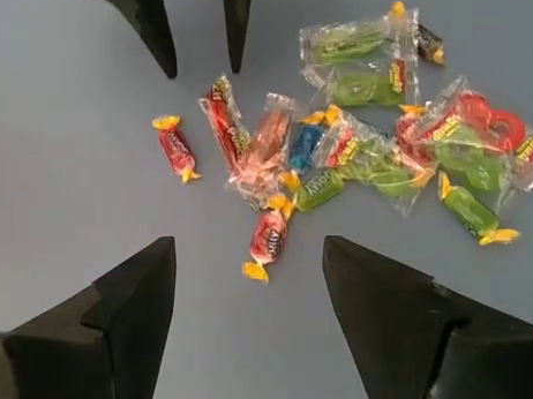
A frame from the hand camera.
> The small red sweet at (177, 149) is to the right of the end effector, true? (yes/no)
No.
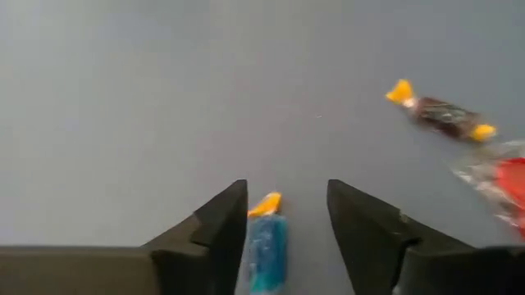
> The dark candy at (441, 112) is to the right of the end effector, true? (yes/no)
Yes.
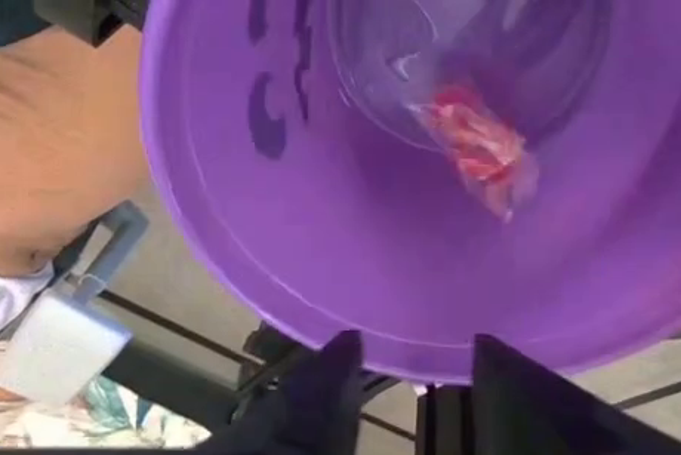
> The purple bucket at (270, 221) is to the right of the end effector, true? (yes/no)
No.
